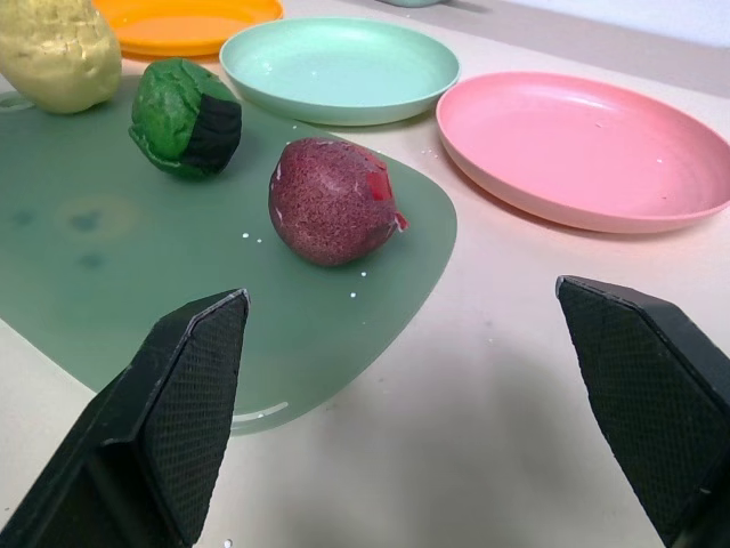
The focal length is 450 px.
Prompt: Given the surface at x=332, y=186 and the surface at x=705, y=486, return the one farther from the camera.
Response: the surface at x=332, y=186

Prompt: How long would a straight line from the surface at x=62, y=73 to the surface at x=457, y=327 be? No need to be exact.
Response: approximately 277 millimeters

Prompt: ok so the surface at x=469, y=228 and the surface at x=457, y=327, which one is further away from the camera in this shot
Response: the surface at x=469, y=228

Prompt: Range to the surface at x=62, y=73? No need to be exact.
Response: approximately 272 millimeters

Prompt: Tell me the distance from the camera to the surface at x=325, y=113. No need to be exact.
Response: approximately 306 millimeters

